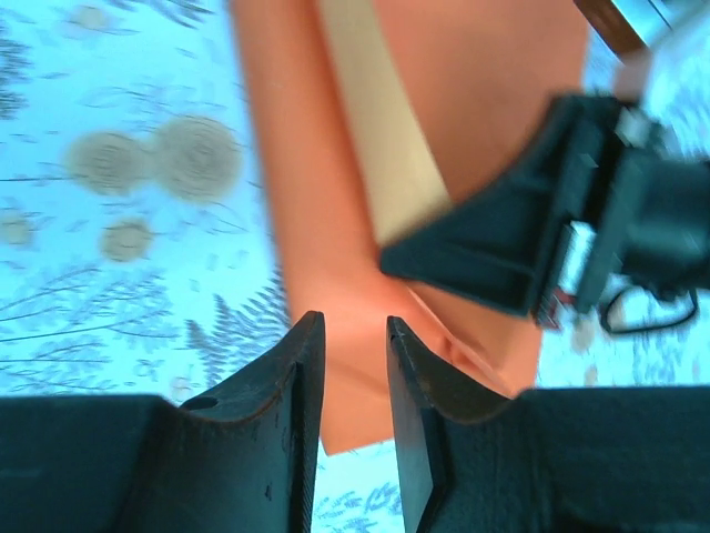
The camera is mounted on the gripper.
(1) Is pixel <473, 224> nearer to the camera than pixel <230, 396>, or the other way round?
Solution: Pixel <230, 396>
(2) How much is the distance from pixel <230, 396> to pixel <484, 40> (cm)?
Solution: Approx. 29.4 cm
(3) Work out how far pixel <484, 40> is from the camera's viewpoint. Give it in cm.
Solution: Approx. 28.7 cm
